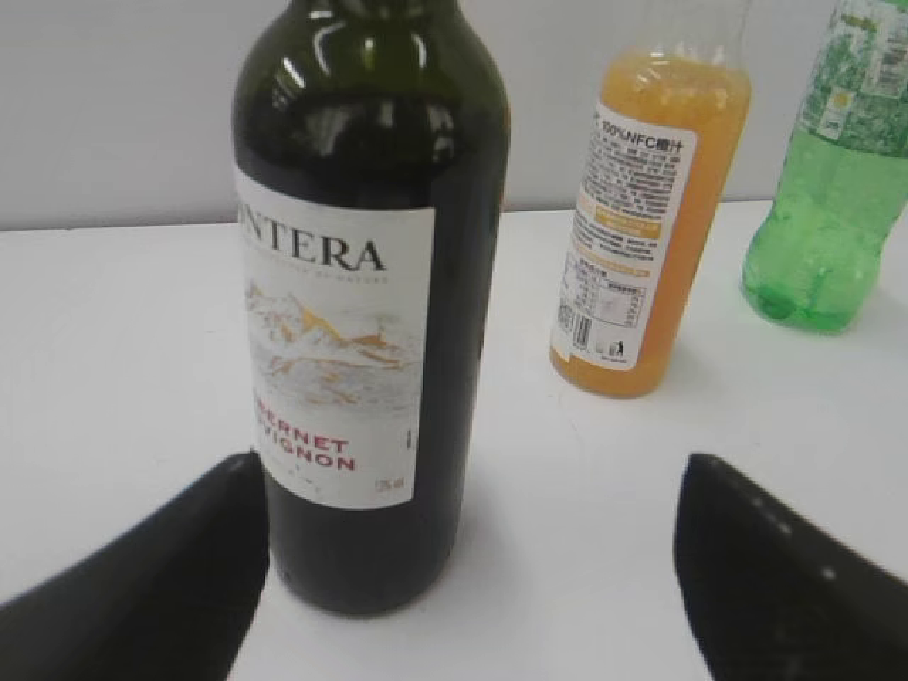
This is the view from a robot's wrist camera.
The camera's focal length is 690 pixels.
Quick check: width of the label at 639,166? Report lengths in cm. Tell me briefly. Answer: A grasp on the label at 639,166 requires a jaw opening of about 4.2 cm.
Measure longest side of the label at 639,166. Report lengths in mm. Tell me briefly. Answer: At full length, the label at 639,166 measures close to 107 mm.
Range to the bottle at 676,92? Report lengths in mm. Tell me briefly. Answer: The distance between the lens and the bottle at 676,92 is 252 mm.
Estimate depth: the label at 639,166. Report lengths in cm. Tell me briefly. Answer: The range from the camera to the label at 639,166 is 26.8 cm.
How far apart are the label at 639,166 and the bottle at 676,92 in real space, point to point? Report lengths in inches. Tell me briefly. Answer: Measured in 3D, the distance from the label at 639,166 to the bottle at 676,92 is 1.2 in.
